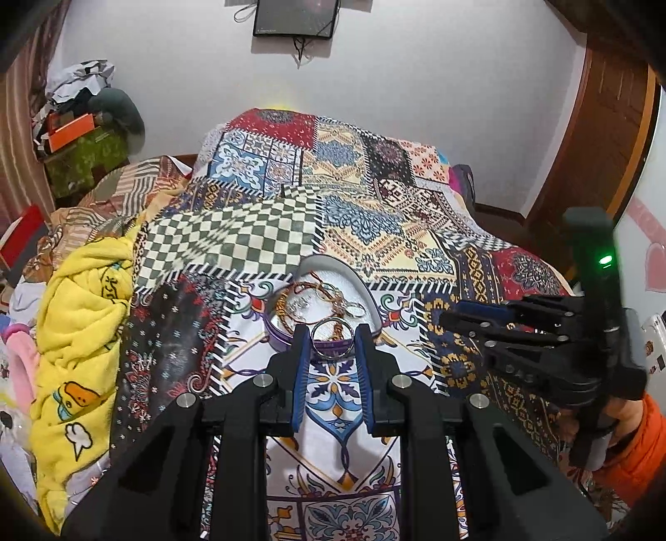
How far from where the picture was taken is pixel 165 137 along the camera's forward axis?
1161 mm

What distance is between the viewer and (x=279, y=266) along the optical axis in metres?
0.27

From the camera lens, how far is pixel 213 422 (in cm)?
6.1

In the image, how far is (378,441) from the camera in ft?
0.52

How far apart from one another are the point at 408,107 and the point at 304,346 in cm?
155.5

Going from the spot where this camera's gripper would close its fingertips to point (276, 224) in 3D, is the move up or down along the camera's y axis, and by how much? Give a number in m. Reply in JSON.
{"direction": "up", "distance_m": 0.085}

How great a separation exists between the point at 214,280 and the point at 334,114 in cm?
134.7

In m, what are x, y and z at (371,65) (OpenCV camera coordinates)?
(0.200, -1.087, 1.045)

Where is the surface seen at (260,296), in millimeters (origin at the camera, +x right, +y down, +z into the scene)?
(-71, 27, 239)

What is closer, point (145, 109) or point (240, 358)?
point (240, 358)

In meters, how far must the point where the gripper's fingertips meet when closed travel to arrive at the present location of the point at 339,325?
0.09

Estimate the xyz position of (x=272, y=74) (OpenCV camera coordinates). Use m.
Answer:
(-0.327, -1.023, 1.040)

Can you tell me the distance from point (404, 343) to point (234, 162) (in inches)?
18.81

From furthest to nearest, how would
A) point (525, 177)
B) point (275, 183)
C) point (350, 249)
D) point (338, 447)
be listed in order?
point (525, 177) > point (275, 183) > point (350, 249) > point (338, 447)

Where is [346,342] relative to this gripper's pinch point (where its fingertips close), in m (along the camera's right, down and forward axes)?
(0.010, 0.025, 0.068)

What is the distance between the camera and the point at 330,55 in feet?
3.25

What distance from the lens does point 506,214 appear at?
6.087ft

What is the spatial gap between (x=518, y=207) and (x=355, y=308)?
2.36 meters

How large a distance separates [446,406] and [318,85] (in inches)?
57.93

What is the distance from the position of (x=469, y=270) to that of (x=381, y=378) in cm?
28.2

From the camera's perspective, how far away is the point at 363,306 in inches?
9.02

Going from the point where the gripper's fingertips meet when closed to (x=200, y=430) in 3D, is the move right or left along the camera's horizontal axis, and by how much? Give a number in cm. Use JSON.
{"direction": "left", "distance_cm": 4.0}

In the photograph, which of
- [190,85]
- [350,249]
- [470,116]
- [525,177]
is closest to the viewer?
[350,249]

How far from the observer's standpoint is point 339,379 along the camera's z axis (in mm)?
200

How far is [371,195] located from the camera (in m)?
0.58

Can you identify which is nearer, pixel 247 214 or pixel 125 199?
pixel 247 214

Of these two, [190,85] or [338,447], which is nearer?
[338,447]
